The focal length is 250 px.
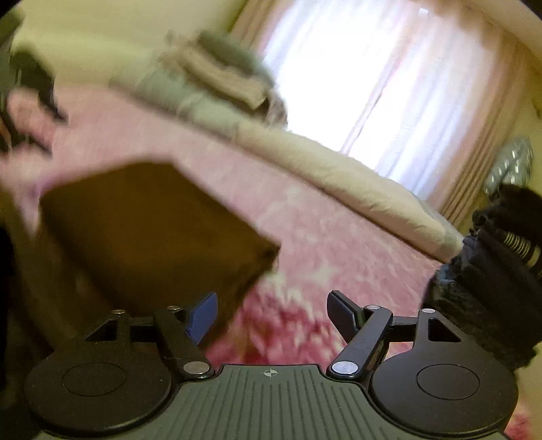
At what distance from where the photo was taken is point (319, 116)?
1.79 m

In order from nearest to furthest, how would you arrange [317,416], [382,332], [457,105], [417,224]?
[317,416] < [382,332] < [417,224] < [457,105]

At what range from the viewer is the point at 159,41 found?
1.23 m

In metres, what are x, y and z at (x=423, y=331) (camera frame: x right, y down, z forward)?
(0.053, 0.034, 0.069)

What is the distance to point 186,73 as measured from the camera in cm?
100.1

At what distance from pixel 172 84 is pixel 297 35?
130.7 centimetres

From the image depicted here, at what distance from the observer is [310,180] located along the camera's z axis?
0.85 m

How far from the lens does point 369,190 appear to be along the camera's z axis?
2.840 ft

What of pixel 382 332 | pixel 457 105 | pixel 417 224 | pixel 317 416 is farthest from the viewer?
pixel 457 105

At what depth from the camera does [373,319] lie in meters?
0.08

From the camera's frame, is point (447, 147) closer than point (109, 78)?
No

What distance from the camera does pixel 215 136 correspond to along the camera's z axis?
88.6 cm

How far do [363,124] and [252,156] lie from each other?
121.6cm

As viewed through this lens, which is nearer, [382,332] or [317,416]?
[317,416]

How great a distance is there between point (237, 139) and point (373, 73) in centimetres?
139.7

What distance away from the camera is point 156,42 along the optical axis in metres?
1.22

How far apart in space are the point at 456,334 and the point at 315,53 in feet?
6.98

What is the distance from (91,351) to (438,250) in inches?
39.79

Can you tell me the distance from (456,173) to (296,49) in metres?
1.58

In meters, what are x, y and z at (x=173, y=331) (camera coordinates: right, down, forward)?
(-0.032, 0.033, 0.074)

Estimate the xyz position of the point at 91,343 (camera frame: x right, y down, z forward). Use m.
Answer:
(-0.056, 0.035, 0.058)

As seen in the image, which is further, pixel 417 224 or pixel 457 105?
pixel 457 105

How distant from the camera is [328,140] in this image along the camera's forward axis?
6.044 feet
